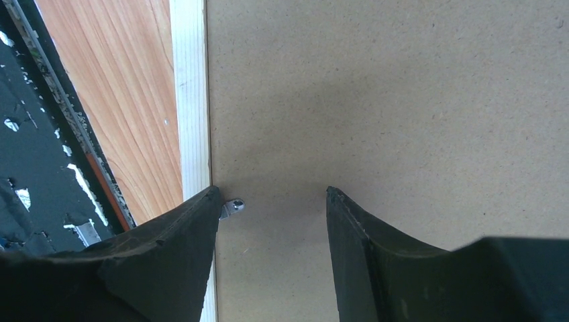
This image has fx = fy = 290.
[INFO] depth at the point at (x=278, y=268) (cm): 18.4
[INFO] the point at (x=159, y=307) camera range (cm): 7.8
[INFO] measured depth of the point at (x=335, y=37) (cm): 13.7
[INFO] lens-to-point at (x=302, y=108) distance (cm): 14.9
[INFO] the point at (x=163, y=58) camera range (cm): 14.5
[INFO] the point at (x=387, y=21) depth (cm): 13.5
